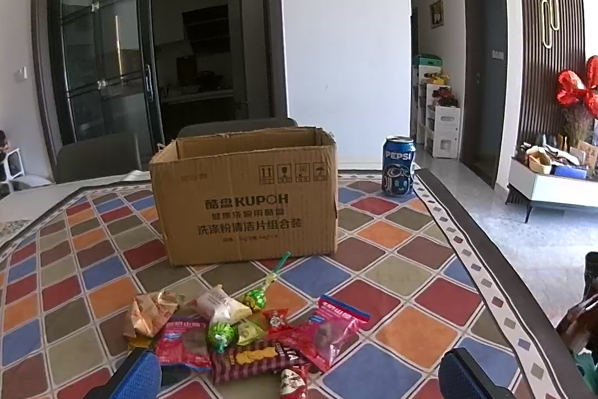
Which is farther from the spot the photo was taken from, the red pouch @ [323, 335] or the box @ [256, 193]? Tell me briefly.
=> I think the box.
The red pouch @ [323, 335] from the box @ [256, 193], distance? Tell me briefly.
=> My estimate is 190 millimeters.
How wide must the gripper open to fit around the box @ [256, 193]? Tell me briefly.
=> My estimate is 227 millimeters.
